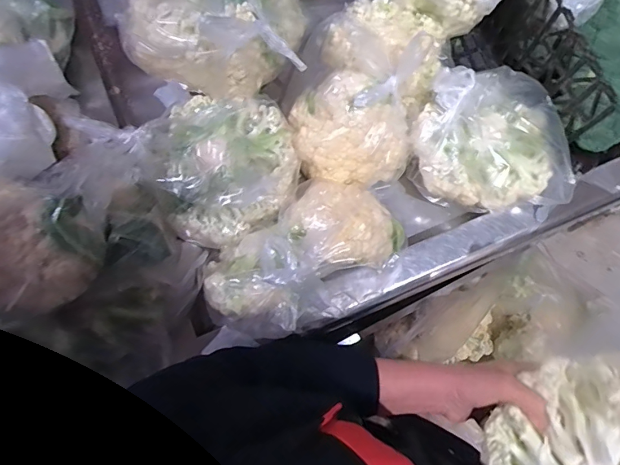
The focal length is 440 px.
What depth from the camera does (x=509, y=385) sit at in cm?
40.6

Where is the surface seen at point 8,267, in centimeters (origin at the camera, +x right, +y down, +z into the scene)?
(-29.9, 3.4, 45.5)

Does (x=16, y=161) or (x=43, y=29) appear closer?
(x=16, y=161)

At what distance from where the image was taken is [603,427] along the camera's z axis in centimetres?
35.9

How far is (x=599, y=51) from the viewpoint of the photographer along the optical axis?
1.929 ft

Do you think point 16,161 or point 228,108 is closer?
point 16,161

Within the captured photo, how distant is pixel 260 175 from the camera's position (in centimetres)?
58.1

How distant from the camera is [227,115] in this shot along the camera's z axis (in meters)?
0.604

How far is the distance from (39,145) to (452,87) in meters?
0.495

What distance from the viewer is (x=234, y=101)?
23.76 inches

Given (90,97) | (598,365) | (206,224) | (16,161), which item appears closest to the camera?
(598,365)

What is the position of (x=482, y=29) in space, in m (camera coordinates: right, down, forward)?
(0.288, -0.339, 0.723)

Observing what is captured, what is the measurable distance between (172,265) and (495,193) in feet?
1.470

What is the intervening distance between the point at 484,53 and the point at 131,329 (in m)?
0.684

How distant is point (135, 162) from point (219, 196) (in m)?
0.124

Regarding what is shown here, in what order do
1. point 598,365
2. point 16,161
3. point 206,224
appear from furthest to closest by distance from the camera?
point 206,224
point 16,161
point 598,365

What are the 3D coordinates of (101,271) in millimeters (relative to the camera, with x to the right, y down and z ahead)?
(-231, 43, 505)

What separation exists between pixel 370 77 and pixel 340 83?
4.6cm

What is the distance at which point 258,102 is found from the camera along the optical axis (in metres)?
0.603

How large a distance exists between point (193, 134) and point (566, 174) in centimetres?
50.9

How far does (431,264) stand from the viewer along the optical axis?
631 millimetres

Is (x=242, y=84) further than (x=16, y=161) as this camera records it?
Yes

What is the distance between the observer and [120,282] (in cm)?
53.3
